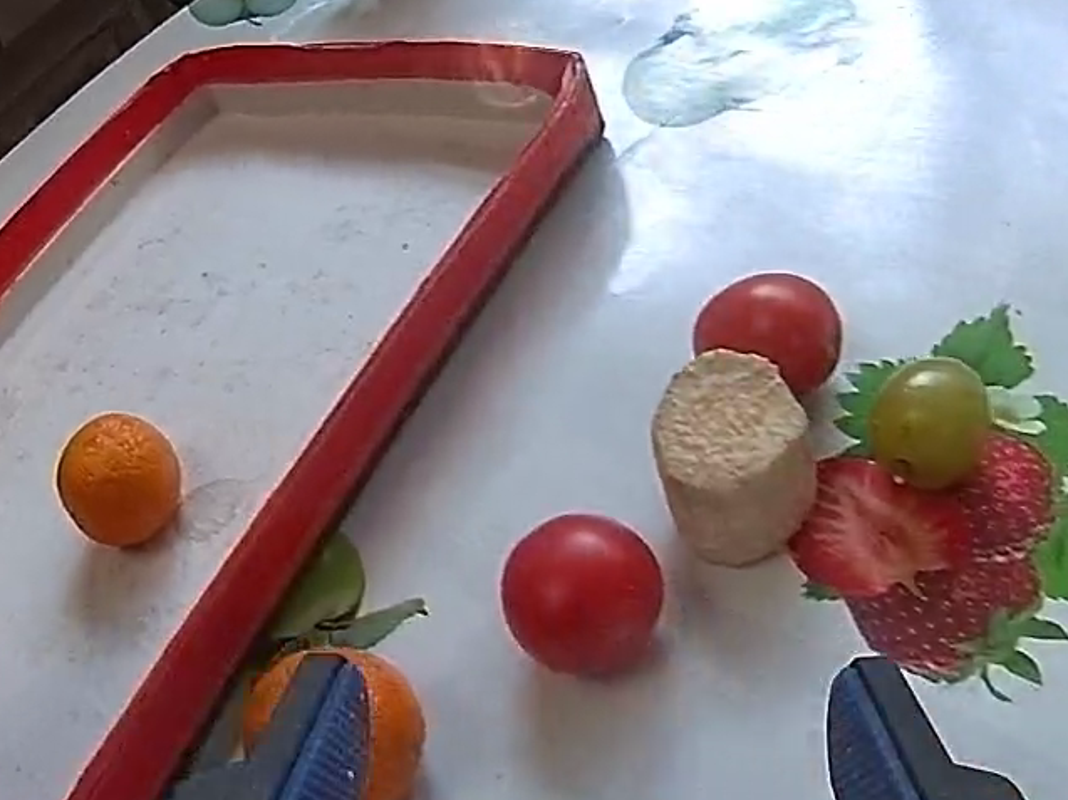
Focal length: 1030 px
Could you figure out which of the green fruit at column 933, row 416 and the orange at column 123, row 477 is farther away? the orange
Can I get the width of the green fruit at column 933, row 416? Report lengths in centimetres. 2.5 cm
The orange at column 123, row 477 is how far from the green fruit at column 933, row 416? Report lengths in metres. 0.196 m
